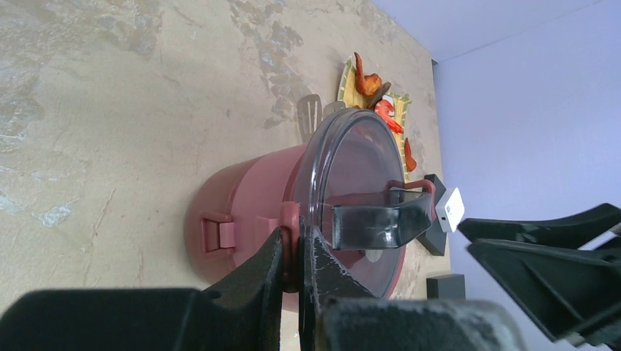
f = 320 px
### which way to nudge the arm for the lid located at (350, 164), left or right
Right!

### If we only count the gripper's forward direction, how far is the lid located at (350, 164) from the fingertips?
Approx. 2.2 inches.

